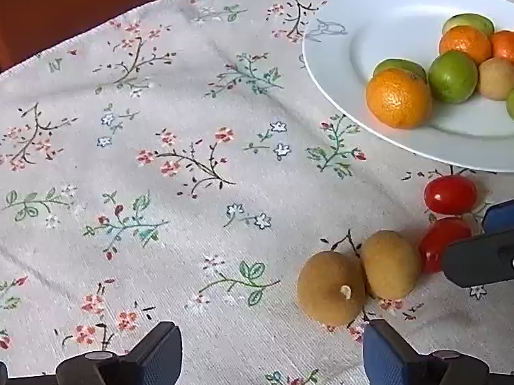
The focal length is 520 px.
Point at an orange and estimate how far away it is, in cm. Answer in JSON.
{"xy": [398, 97], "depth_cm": 25.2}
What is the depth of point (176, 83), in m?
0.31
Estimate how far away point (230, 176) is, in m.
0.27
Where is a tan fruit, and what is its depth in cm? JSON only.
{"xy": [329, 281], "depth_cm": 20.0}
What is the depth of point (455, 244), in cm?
18.7
